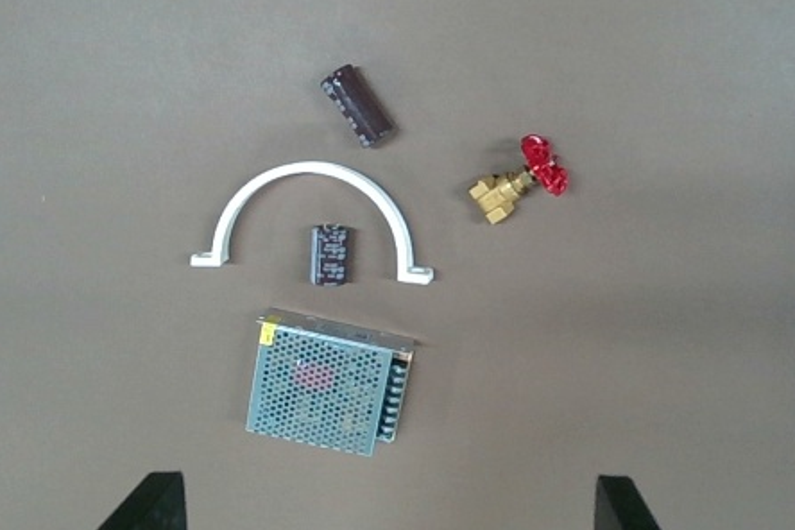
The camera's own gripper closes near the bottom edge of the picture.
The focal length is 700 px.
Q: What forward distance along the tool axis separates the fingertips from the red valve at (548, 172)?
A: 14.5 inches ahead.
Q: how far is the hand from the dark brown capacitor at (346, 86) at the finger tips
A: Close to 16.7 inches.
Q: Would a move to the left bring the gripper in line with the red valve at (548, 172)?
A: no
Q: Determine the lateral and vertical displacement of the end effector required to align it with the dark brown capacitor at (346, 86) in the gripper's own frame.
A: It's 2.3 inches left and 6.2 inches up in the gripper's frame.
